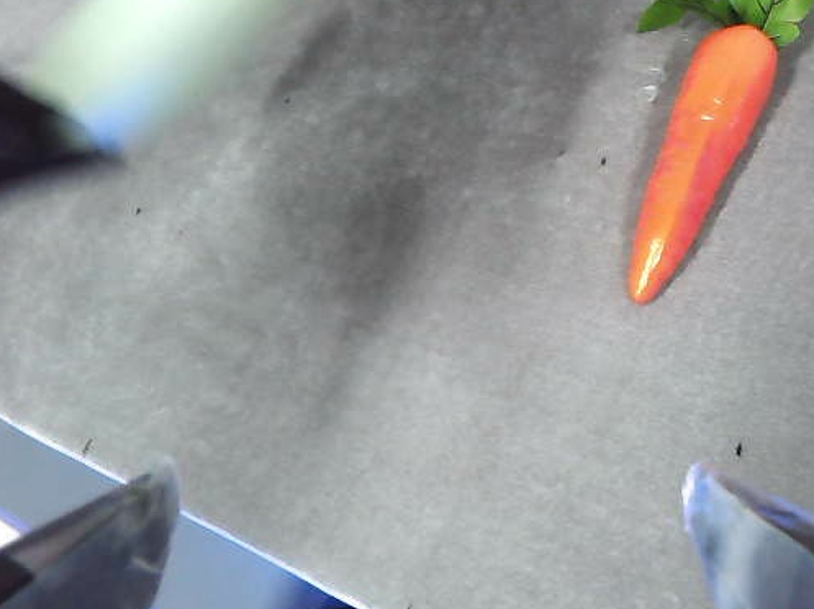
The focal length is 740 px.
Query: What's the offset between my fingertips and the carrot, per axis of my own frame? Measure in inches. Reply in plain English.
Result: 5.3in to the right, 2.3in up and 9.7in forward, gripper frame.
